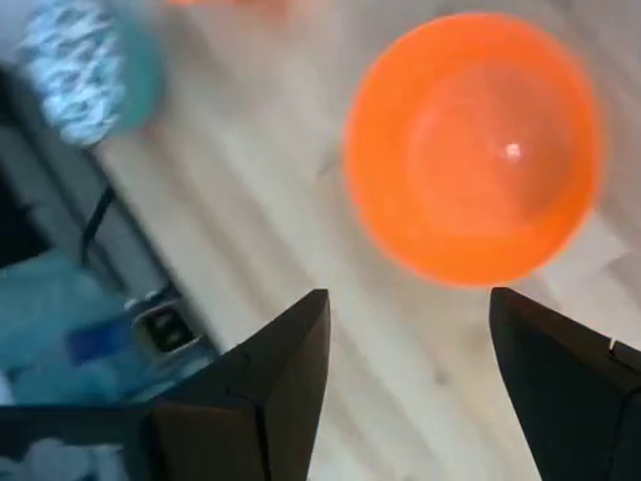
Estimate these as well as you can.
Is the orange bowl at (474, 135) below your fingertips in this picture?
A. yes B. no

B. no

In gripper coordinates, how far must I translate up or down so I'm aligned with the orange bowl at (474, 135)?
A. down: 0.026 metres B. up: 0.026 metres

B. up: 0.026 metres

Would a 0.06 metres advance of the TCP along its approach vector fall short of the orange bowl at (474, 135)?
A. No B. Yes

B. Yes

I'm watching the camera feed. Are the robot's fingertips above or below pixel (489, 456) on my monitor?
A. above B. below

A. above

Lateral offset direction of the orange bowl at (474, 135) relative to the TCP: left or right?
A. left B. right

B. right

